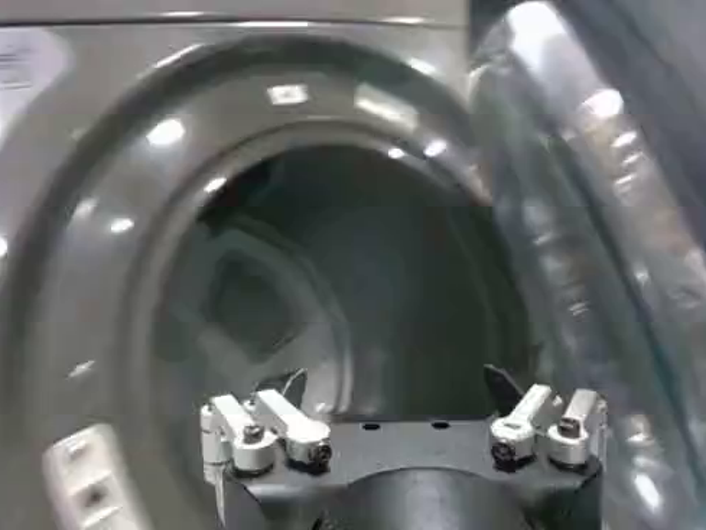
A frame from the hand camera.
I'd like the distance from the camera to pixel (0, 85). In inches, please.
Roughly 11.7 inches.
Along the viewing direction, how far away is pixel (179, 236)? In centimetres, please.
Roughly 33.5 centimetres.
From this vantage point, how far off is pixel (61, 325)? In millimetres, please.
Roughly 290 millimetres.
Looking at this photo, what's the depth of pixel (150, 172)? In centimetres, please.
Roughly 32.5 centimetres.
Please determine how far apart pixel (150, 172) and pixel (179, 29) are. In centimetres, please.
Roughly 11.8 centimetres.
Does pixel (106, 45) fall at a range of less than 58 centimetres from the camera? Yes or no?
Yes.
